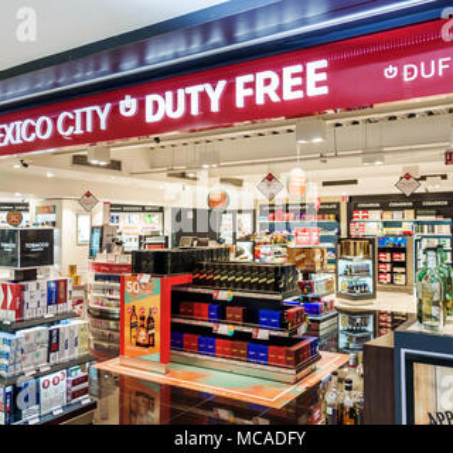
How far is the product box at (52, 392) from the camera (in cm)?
370.9
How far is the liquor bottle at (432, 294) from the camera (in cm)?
195.8
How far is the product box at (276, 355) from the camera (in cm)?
507.8
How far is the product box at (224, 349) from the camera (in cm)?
544.1
